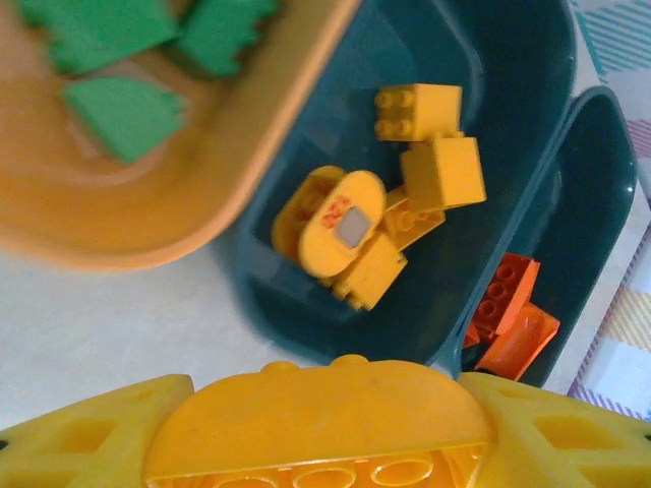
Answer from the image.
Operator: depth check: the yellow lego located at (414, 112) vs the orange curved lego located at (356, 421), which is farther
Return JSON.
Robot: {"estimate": "yellow lego"}
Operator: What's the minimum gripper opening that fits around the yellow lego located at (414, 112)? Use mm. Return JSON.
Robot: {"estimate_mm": 31}
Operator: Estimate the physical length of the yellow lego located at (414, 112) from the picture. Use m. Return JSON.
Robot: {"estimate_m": 0.050}
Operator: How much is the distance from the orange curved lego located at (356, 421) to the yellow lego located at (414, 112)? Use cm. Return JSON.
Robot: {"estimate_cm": 19.7}
